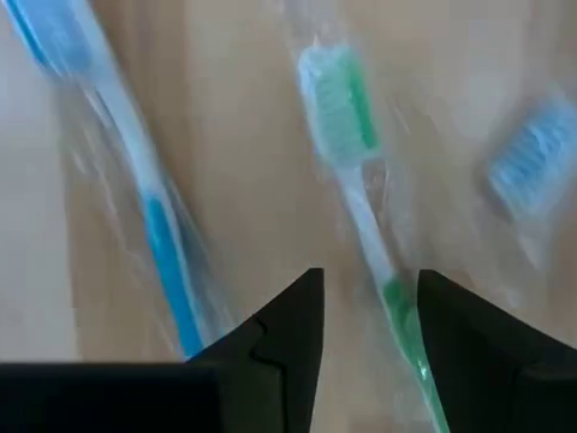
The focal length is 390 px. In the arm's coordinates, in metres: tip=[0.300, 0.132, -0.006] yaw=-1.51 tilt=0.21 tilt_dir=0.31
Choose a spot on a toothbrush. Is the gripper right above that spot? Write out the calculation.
Toothbrush: pixel (58, 25)
Going straight down, the gripper lands at: (370, 277)
Error right in the picture ~ -0.086 m
Error up in the picture ~ 0.070 m
Picture right, in the arm's axes = (cos(yaw), sin(yaw)) = (cos(-1.51), sin(-1.51)) = (0.061, -0.998)
Picture up, in the arm's axes = (-sin(yaw), cos(yaw)) = (0.998, 0.061)
Move = error right * picture right + error up * picture up = -0.086 * (0.061, -0.998) + 0.070 * (0.998, 0.061) = (0.065, 0.090) m
Target = tip + move = (0.300, 0.132) + (0.065, 0.090) = (0.365, 0.222) m
Length of the move = sqrt(0.065**2 + 0.090**2) = 0.111 m
Lined up (within 0.02 m)? 0.111 >= 0.02, so no
